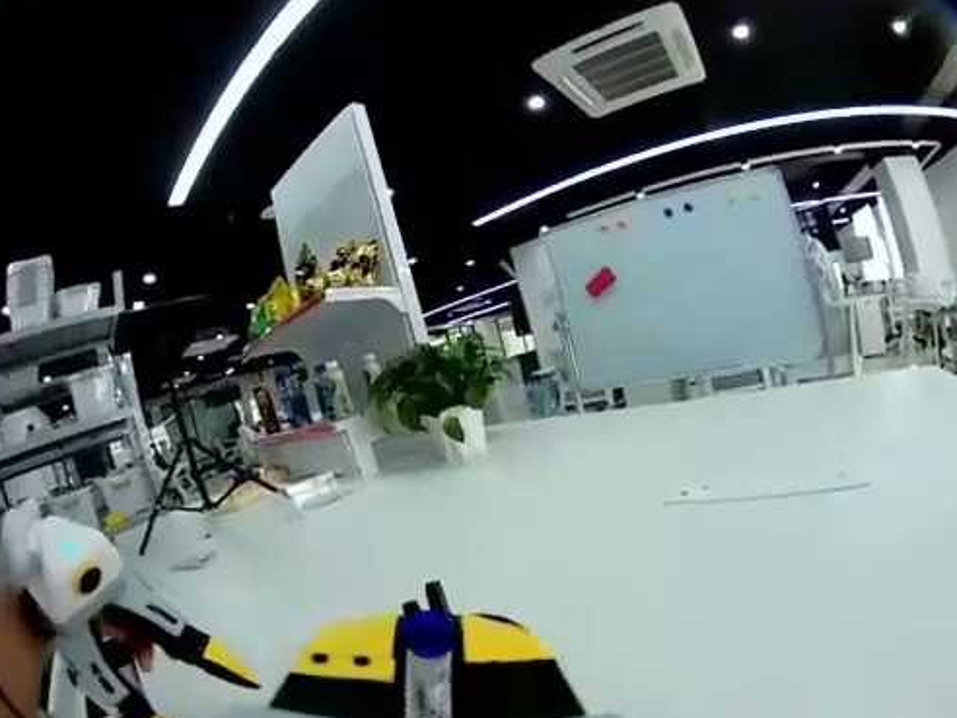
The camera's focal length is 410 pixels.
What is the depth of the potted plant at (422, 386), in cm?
103.1
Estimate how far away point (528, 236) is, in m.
5.02
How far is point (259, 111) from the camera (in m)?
1.93
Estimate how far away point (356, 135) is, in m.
1.22
